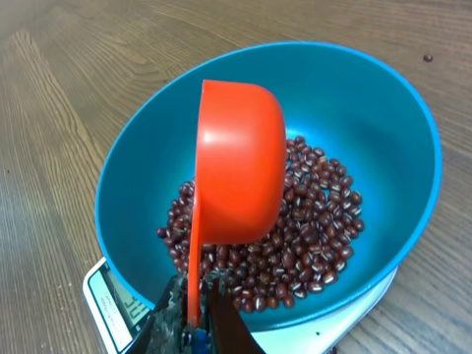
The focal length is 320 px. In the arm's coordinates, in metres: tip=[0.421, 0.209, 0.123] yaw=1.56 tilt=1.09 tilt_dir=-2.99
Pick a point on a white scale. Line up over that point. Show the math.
White scale: pixel (119, 313)
Where the gripper would land: (267, 352)
Offset right in the picture ≈ -0.100 m
Offset up in the picture ≈ 0.026 m
Picture right, in the arm's axes = (cos(yaw), sin(yaw)) = (cos(1.56), sin(1.56)) = (0.011, 1.000)
Picture up, in the arm's axes = (-sin(yaw), cos(yaw)) = (-1.000, 0.011)
Move = offset right · picture right + offset up · picture up = -0.100 · (0.011, 1.000) + 0.026 · (-1.000, 0.011) = (-0.027, -0.100) m
New position = tip + move = (0.421, 0.209) + (-0.027, -0.100) = (0.394, 0.109) m
Length of the move = √((-0.027)² + (-0.100)²) = 0.104 m
Lined up already (within 0.02 m)? 0.104 ≥ 0.02, so no
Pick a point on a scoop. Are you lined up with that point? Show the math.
Scoop: pixel (241, 129)
Where the gripper would land: (267, 352)
Offset right in the picture ≈ 0.019 m (measured parallel to the ground, though from here the point appears left of the landing spot)
Offset up in the picture ≈ 0.040 m
Picture right, in the arm's axes = (cos(yaw), sin(yaw)) = (cos(1.56), sin(1.56)) = (0.011, 1.000)
Picture up, in the arm's axes = (-sin(yaw), cos(yaw)) = (-1.000, 0.011)
Move = offset right · picture right + offset up · picture up = 0.019 · (0.011, 1.000) + 0.040 · (-1.000, 0.011) = (-0.040, 0.019) m
New position = tip + move = (0.421, 0.209) + (-0.040, 0.019) = (0.381, 0.228) m
Length of the move = √((-0.040)² + 0.019²) = 0.044 m
Lined up (within 0.02 m)? 0.044 ≥ 0.02, so no
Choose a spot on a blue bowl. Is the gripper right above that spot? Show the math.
Blue bowl: pixel (357, 111)
Where the gripper would land: (267, 352)
Offset right in the picture ≈ 0.075 m
Offset up in the picture ≈ 0.111 m
Picture right, in the arm's axes = (cos(yaw), sin(yaw)) = (cos(1.56), sin(1.56)) = (0.011, 1.000)
Picture up, in the arm's axes = (-sin(yaw), cos(yaw)) = (-1.000, 0.011)
Move = offset right · picture right + offset up · picture up = 0.075 · (0.011, 1.000) + 0.111 · (-1.000, 0.011) = (-0.110, 0.076) m
New position = tip + move = (0.421, 0.209) + (-0.110, 0.076) = (0.311, 0.285) m
Length of the move = √((-0.110)² + 0.076²) = 0.134 m
Lined up (within 0.02 m)? 0.134 ≥ 0.02, so no
